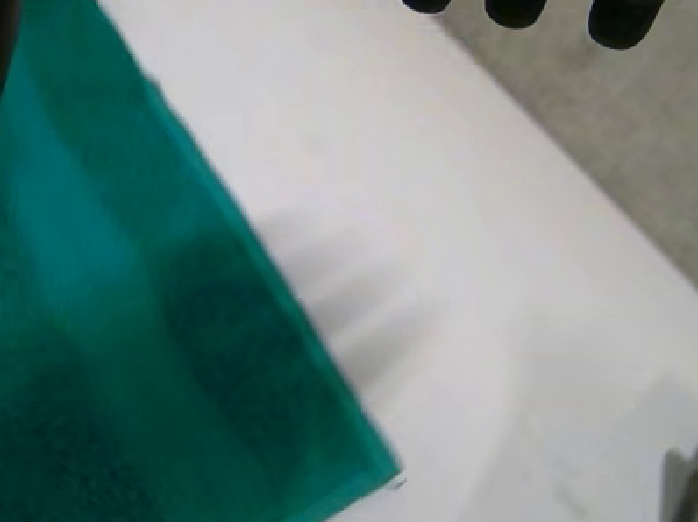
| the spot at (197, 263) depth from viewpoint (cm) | 27 |
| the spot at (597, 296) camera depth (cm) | 48 |
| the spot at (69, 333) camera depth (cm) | 22 |
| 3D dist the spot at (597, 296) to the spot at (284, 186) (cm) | 25 |
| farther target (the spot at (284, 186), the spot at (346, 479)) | spot at (284, 186) |
